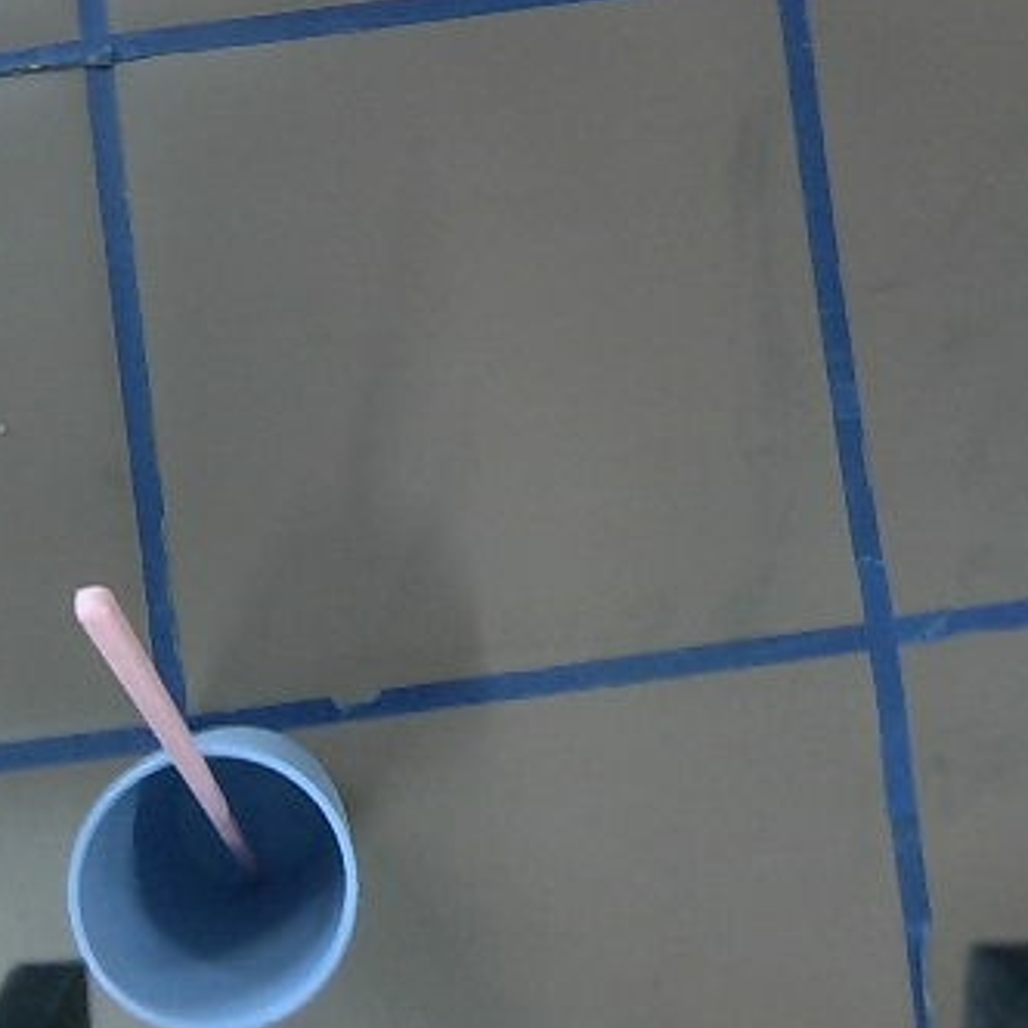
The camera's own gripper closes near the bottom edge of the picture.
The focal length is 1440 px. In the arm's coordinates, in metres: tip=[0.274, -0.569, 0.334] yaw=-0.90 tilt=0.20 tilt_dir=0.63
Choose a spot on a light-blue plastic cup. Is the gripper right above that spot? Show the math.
Light-blue plastic cup: pixel (209, 949)
Where the gripper would land: (446, 713)
Offset right in the picture ≈ -0.076 m
Offset up in the picture ≈ -0.065 m
Picture right, in the arm's axes = (cos(yaw), sin(yaw)) = (cos(-0.90), sin(-0.90)) = (0.622, -0.783)
Picture up, in the arm's axes = (-sin(yaw), cos(yaw)) = (0.783, 0.622)
Move = offset right × picture right + offset up × picture up = -0.076 × (0.622, -0.783) + (-0.065) × (0.783, 0.622) = (-0.098, 0.019) m
Goal = tip + move = (0.274, -0.569) + (-0.098, 0.019) = (0.176, -0.550) m
Distance to move = √((-0.098)² + 0.019²) = 0.100 m
Lined up (within 0.02 m)? 0.100 ≥ 0.02, so no
